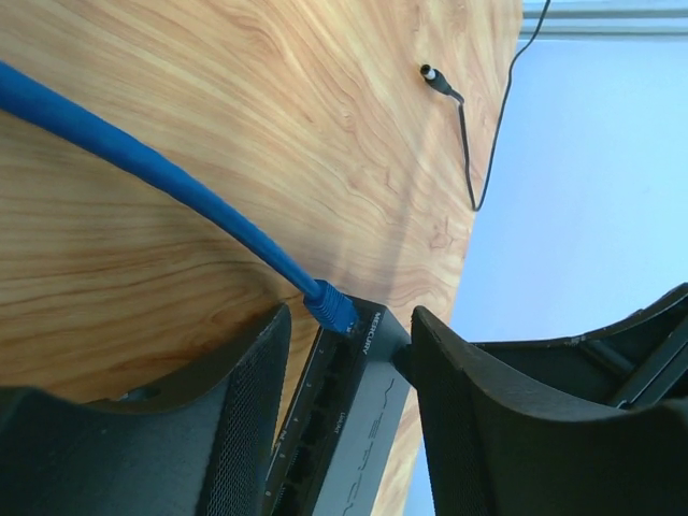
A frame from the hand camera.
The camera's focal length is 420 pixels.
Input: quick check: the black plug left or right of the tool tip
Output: right
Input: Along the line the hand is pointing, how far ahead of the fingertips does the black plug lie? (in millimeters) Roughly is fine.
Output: 140 mm
